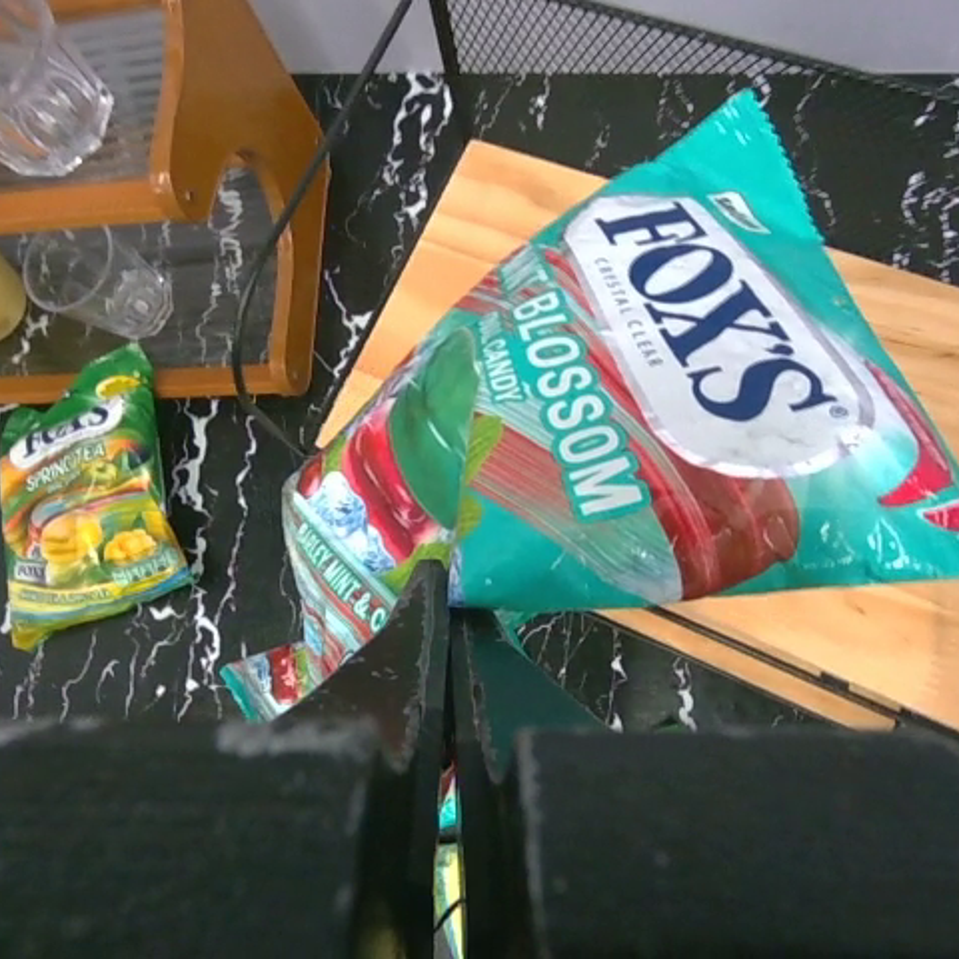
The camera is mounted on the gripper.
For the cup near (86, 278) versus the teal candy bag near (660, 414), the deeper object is the cup.
